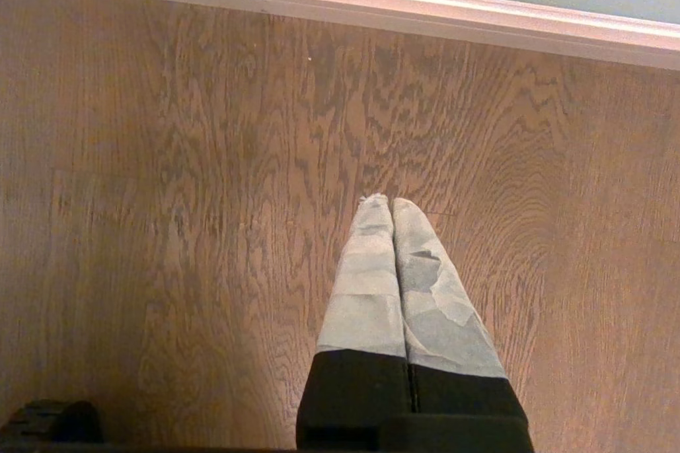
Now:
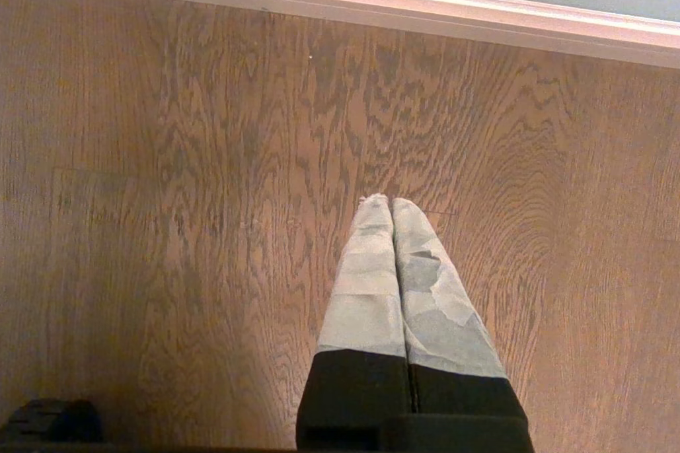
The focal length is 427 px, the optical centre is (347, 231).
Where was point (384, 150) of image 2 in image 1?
[383, 151]
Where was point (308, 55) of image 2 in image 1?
[308, 56]
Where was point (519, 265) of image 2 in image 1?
[517, 266]
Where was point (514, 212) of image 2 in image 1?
[512, 212]
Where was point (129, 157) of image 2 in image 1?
[129, 158]
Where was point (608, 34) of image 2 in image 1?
[604, 35]
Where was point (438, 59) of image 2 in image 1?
[436, 61]
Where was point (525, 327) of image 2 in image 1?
[524, 328]
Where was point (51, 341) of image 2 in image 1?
[50, 342]
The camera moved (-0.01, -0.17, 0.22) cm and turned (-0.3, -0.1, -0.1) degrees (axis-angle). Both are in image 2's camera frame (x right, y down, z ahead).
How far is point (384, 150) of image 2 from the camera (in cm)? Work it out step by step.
Same point in image 1: (383, 151)
Lens distortion: small
Without the rotation = (383, 151) rotated by (0.3, 0.1, 0.1) degrees = (384, 149)
Shift in y = 149 - 150 = -1 px, too small to triangulate
Estimated depth ≈ 52.1 cm
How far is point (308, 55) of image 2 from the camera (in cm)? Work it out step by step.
Same point in image 1: (308, 56)
Lens distortion: small
Without the rotation = (308, 56) rotated by (0.3, 0.1, 0.1) degrees = (309, 53)
Shift in y = 53 - 55 = -2 px, too small to triangulate
Estimated depth ≈ 51.0 cm
